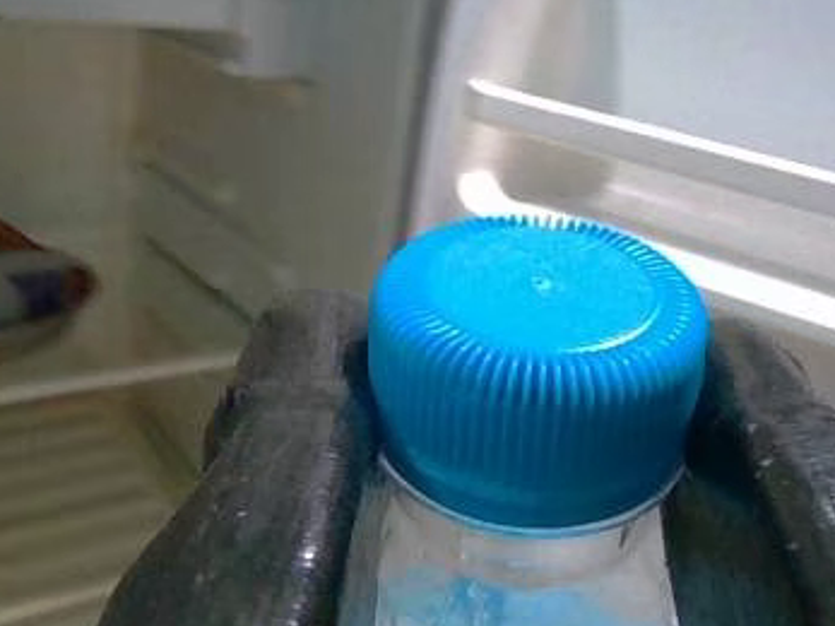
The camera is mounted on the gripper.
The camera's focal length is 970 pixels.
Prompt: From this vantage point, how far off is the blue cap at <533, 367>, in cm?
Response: 7.5 cm.

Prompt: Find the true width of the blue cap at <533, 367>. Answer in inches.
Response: 1.1 in.

